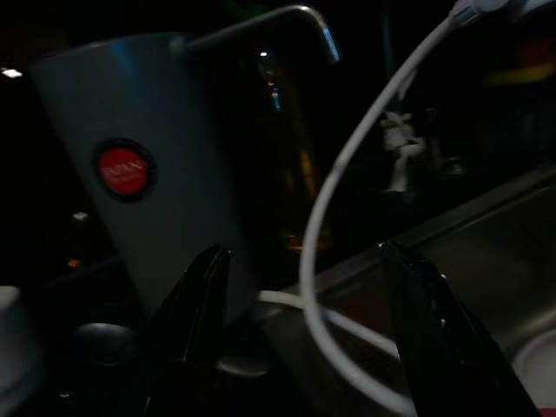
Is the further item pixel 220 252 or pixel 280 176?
pixel 280 176

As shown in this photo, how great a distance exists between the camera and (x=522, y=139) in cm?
51.5

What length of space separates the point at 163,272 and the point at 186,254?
0.076 feet

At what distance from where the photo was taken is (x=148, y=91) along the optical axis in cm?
23.2

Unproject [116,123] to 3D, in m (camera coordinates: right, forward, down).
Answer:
(-0.108, 0.231, -0.054)

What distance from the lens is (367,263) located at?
39.8 cm

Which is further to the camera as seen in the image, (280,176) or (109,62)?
(280,176)

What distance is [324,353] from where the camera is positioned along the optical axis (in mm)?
249

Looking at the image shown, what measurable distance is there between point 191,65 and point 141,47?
0.116 feet

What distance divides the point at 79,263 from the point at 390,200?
37.6 centimetres

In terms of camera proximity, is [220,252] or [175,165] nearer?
[220,252]

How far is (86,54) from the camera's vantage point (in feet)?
0.708

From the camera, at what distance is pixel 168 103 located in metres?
0.240

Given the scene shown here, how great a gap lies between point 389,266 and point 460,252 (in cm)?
38.4

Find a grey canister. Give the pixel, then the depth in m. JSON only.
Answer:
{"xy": [148, 209], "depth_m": 0.256}

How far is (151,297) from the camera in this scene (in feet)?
0.956

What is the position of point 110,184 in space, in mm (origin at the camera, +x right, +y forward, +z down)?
(-118, 244, -15)

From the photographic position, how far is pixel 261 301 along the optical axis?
344mm
